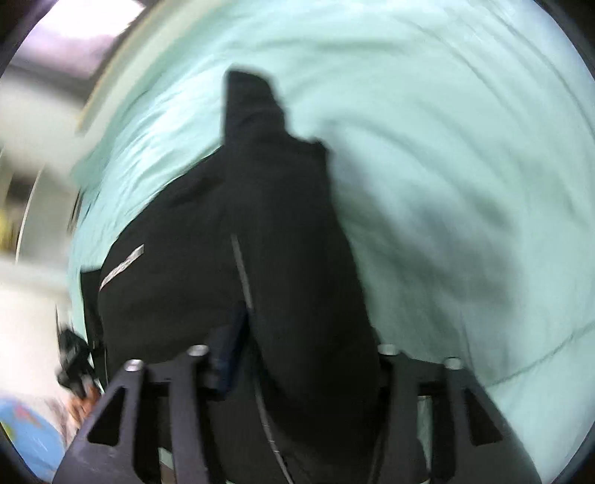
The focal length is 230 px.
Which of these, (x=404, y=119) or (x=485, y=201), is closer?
(x=485, y=201)

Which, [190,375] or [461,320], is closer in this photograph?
[190,375]

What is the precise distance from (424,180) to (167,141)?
0.506m

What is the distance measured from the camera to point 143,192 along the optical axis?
43.2 centimetres

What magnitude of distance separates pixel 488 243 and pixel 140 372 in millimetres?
197

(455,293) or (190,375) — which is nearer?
(190,375)

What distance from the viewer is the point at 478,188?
0.396 ft

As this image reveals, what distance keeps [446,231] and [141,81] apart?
105.2 centimetres

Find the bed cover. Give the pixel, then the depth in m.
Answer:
[446,111], 0.139 m

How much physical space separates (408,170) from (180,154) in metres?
0.401

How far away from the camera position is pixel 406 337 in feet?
0.446

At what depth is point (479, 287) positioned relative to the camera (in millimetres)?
114

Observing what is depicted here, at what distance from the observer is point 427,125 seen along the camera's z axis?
0.486 feet

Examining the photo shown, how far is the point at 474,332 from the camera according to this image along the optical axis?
4.30 inches

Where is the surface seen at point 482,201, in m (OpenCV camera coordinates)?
(0.131, -0.034, 0.119)

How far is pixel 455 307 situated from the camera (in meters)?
0.121

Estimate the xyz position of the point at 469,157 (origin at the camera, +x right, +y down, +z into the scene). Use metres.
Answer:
(0.130, -0.070, 0.126)

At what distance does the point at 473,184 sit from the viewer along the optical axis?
12.3 cm
